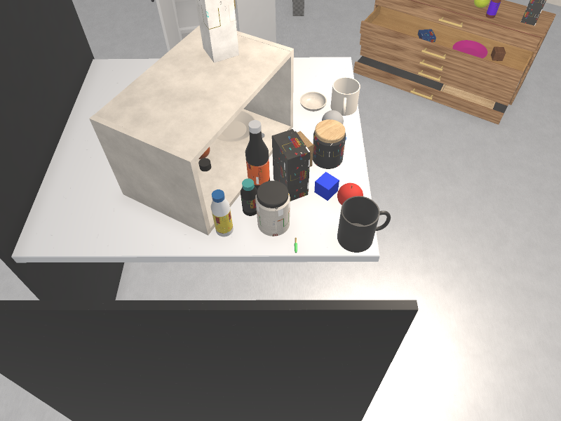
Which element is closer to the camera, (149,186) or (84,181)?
(149,186)

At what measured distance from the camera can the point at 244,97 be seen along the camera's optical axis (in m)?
1.109

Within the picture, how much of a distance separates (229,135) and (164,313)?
0.678m

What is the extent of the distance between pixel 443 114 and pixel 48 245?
2.088 meters

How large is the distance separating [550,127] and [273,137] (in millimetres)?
1943

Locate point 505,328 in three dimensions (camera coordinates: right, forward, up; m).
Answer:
(0.866, 1.788, -0.454)

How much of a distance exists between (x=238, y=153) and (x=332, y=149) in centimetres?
28.1

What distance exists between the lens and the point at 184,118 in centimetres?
106.7

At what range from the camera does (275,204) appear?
1.097 meters

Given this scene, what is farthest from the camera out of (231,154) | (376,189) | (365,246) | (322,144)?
(376,189)

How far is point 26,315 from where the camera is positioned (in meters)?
0.886

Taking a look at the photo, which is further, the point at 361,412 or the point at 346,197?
the point at 361,412

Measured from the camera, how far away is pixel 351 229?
3.603 ft

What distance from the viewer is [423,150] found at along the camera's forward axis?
2366 mm

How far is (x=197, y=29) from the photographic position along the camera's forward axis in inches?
50.75

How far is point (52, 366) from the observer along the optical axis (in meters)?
1.117

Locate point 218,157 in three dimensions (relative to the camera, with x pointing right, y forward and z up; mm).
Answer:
(-180, 1353, 154)

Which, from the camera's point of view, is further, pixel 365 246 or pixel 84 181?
pixel 84 181

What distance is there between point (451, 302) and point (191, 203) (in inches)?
48.20

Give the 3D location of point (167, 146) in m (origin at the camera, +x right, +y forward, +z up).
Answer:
(-0.245, 1.012, 0.138)

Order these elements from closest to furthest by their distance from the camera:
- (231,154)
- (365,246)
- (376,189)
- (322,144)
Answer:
(365,246) < (322,144) < (231,154) < (376,189)

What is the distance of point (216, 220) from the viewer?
1.151m

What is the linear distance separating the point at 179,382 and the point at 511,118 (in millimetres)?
2191
